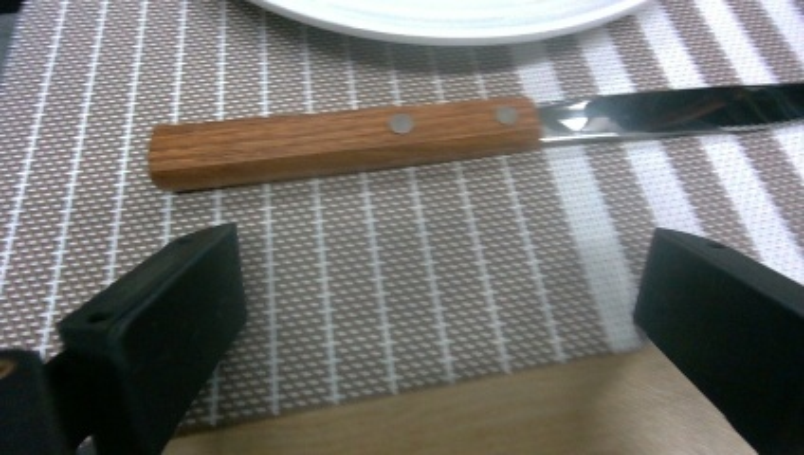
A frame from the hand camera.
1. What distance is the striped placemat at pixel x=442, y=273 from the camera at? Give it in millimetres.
101
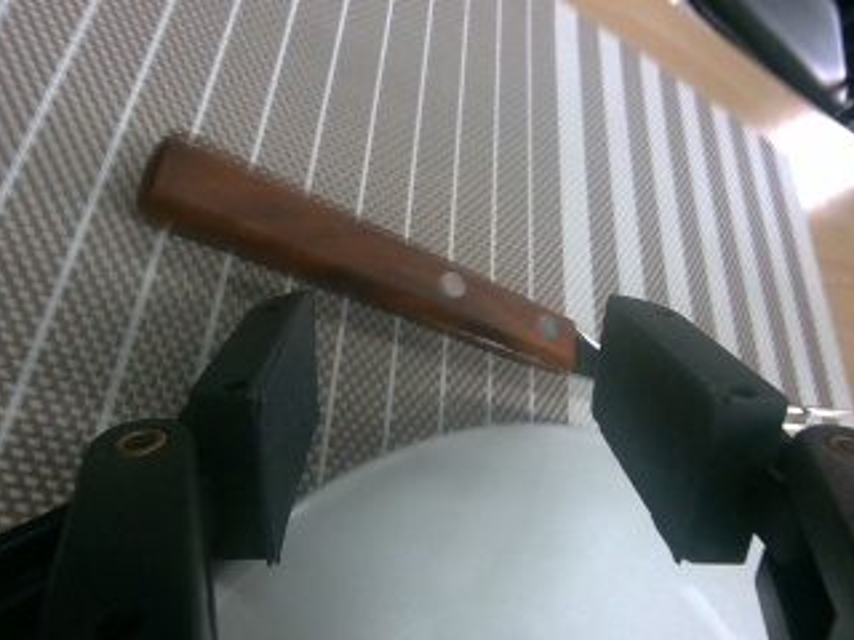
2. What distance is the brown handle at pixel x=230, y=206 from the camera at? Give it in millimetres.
113
